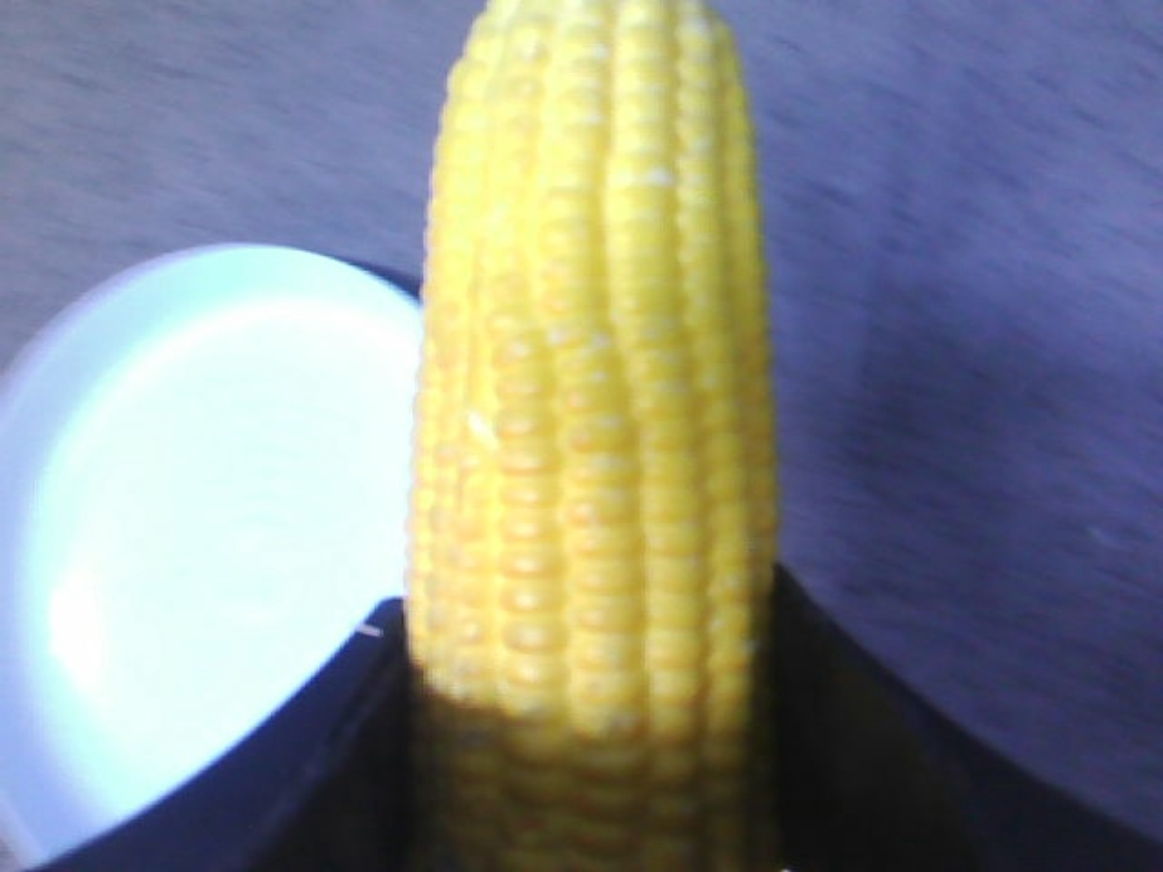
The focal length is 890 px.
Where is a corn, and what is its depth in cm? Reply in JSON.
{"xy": [591, 558], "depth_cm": 8.5}
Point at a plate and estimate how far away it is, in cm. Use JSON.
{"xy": [208, 418], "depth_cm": 27.2}
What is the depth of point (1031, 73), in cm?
23.1
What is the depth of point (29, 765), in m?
0.250
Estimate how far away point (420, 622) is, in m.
0.094
